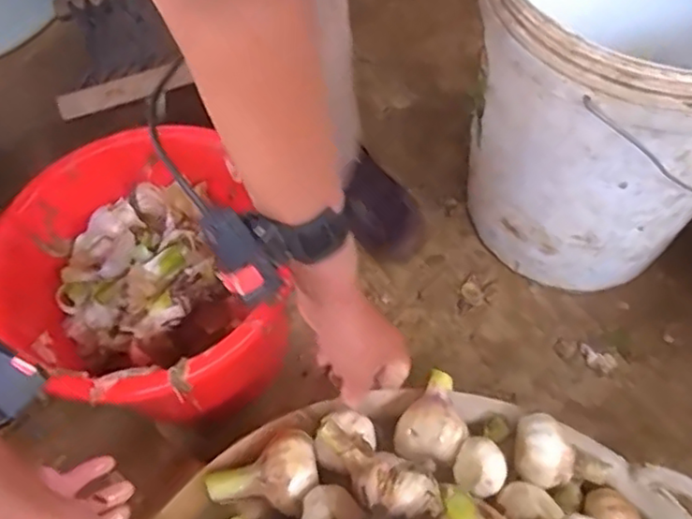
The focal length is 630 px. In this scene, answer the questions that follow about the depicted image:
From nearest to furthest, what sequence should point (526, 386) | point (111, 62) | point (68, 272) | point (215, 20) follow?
1. point (215, 20)
2. point (68, 272)
3. point (526, 386)
4. point (111, 62)

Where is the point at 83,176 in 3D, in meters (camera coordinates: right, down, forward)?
(-0.270, -0.088, 0.671)

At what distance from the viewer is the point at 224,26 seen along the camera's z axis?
1.077 ft

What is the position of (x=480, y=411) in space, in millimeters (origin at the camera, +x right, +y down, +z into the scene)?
(121, 133, 559)

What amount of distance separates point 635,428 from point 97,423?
0.610m

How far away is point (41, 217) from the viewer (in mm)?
646

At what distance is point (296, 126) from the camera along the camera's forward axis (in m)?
0.375

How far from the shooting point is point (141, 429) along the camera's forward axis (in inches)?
29.56

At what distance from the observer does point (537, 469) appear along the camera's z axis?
0.500 metres

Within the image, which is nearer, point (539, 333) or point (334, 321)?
point (334, 321)

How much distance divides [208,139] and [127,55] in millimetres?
259

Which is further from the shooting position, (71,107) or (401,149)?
(401,149)

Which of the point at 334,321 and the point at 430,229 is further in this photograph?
the point at 430,229

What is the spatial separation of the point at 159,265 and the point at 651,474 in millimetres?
511

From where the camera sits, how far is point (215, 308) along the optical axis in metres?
0.678

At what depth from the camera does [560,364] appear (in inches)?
29.63

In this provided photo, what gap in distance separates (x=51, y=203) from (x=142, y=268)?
0.353ft

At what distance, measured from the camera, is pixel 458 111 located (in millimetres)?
1009

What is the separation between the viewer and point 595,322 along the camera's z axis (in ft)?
2.561

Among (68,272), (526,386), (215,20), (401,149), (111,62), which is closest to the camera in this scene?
(215,20)

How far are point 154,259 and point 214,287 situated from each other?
0.233ft

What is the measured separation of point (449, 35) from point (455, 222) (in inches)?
16.63

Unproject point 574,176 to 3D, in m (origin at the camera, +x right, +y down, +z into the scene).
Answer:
(0.227, -0.083, 0.605)
